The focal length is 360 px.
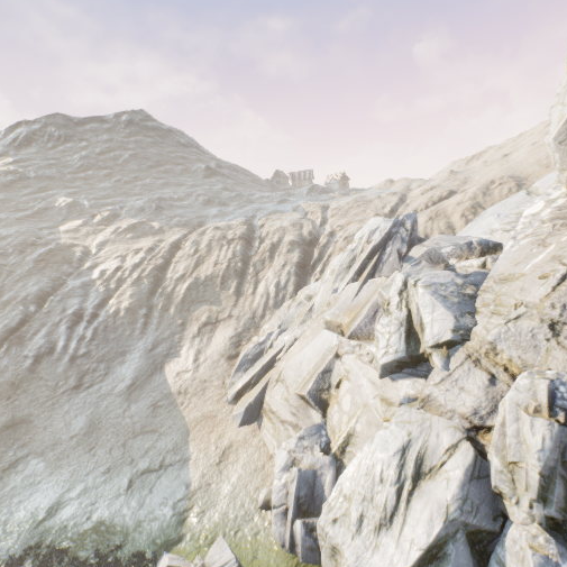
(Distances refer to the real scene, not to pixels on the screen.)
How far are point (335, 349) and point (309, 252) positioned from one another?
66.6 feet

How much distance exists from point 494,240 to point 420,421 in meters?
10.5

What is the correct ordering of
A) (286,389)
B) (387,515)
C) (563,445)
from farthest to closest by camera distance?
(286,389), (387,515), (563,445)

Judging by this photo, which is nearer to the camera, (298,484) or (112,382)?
(298,484)

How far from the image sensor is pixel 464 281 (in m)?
17.1

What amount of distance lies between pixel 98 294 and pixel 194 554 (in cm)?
2755

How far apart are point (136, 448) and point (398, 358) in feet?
54.0

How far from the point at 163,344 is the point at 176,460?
468 inches

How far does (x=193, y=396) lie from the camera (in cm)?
2537

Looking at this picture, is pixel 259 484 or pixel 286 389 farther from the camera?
pixel 286 389

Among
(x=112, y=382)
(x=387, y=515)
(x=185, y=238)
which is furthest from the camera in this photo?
(x=185, y=238)

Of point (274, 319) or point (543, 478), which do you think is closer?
point (543, 478)

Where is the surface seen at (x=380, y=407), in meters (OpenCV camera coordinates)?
(4.31, 5.46, 16.33)

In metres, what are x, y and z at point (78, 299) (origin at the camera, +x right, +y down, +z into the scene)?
(-20.28, 1.46, 35.71)

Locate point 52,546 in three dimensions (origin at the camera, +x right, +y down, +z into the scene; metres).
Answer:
(-10.54, 11.92, 17.13)

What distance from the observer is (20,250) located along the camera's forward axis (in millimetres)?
45210

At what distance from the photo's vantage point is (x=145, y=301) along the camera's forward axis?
35.5 m

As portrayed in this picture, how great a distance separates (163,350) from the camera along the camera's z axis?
30175 millimetres

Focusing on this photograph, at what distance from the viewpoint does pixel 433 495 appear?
1157 centimetres

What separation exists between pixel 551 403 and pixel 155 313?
30944 millimetres

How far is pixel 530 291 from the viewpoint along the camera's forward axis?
13.7m

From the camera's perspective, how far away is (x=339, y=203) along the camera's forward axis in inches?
2012

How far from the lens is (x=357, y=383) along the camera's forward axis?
59.1 ft
